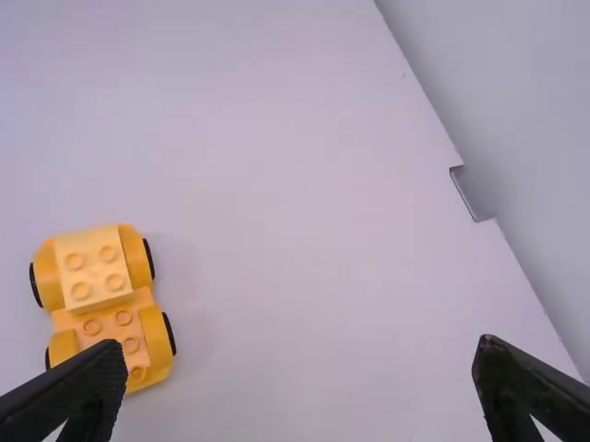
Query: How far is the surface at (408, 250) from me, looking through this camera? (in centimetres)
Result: Along the camera's viewing axis, the surface at (408, 250) is 32.3 cm out.
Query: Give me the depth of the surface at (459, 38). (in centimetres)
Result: Along the camera's viewing axis, the surface at (459, 38) is 40.1 cm out.
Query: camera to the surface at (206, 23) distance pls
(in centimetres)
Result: Seen from the camera, the surface at (206, 23) lies at a depth of 33.8 cm.
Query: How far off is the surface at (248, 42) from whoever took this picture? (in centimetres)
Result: In camera coordinates, the surface at (248, 42) has a depth of 34.9 cm.
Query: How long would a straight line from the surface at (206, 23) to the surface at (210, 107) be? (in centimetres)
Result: The distance of the surface at (206, 23) from the surface at (210, 107) is about 9.8 cm.
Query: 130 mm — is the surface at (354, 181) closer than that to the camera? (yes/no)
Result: no
